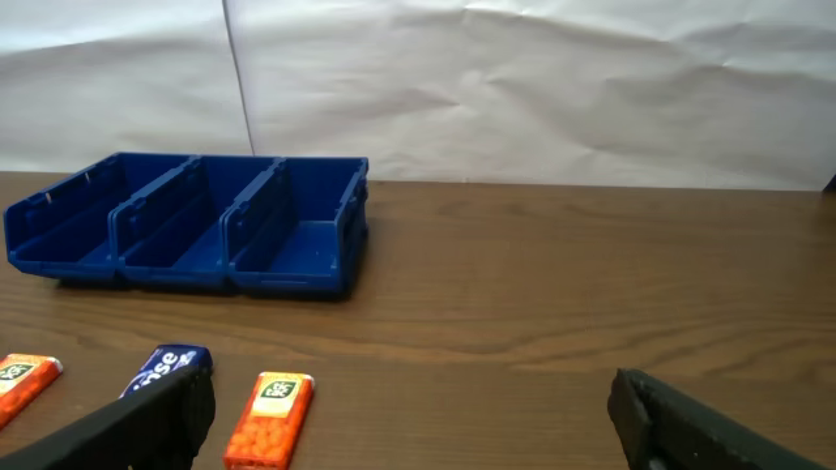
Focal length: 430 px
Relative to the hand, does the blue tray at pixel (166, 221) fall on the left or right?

left

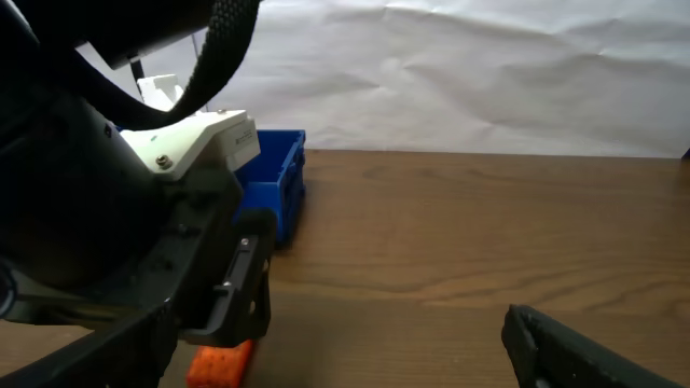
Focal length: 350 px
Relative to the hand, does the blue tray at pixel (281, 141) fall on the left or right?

left

